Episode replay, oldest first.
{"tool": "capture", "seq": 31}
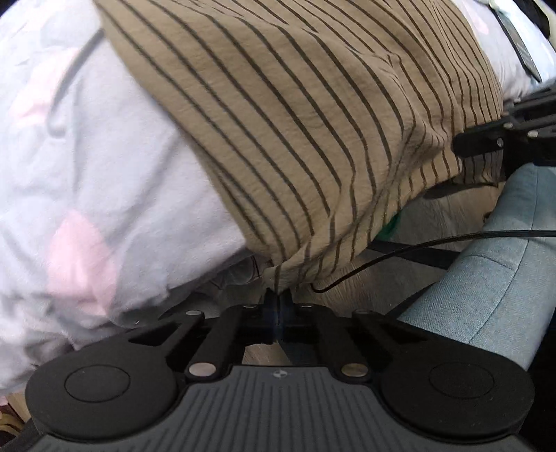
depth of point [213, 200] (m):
0.13
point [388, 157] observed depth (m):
0.14
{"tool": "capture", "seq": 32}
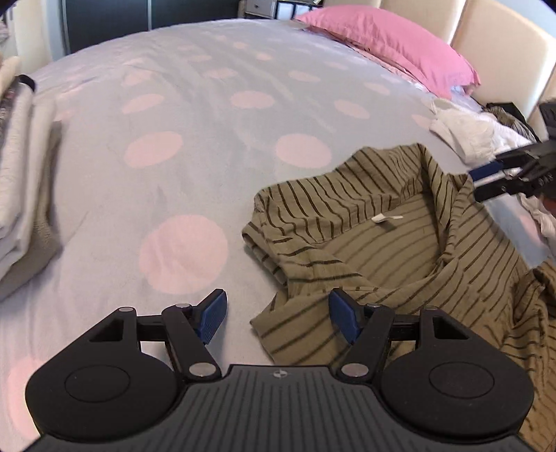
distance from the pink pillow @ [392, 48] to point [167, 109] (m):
0.80
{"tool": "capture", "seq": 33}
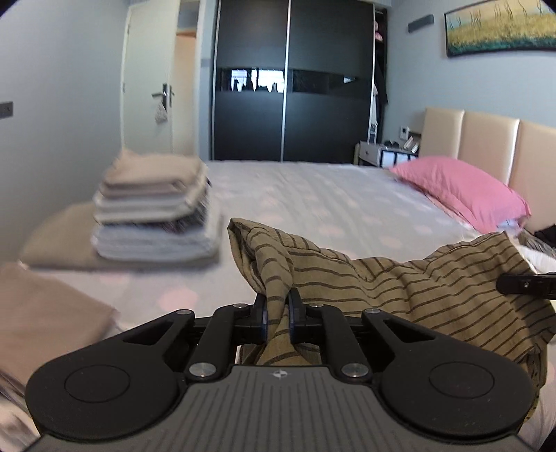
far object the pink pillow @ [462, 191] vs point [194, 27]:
point [194, 27]
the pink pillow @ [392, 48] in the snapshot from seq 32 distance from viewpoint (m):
0.68
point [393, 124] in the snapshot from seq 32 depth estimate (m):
0.40
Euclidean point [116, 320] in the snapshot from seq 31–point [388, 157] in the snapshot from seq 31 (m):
0.19
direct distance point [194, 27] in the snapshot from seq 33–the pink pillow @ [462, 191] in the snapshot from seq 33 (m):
2.61
